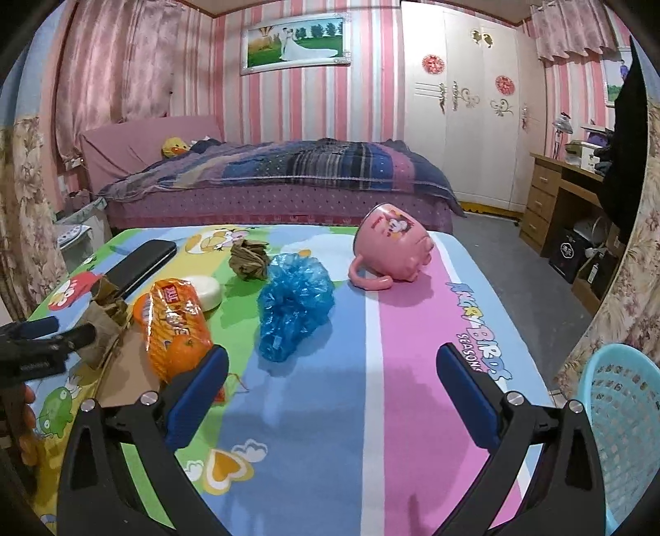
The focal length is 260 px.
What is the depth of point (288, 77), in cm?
231.4
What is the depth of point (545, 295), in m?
1.05
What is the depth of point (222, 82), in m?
2.36
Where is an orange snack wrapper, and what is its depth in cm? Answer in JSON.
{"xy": [175, 326], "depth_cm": 19.7}
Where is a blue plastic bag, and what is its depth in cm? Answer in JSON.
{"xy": [295, 305], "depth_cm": 20.7}
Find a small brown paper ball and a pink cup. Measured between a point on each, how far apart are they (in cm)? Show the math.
Small brown paper ball: pixel (248, 259), depth ≈ 27.8 cm
Pink cup: pixel (394, 250), depth ≈ 26.1 cm
Gap in the image plane ≈ 16.0 cm
Depth gap = 27.8 − 26.1 = 1.7 cm
Total distance = √(gap in the image plane² + depth gap²) = √(16.0² + 1.7²) = 16.1 cm
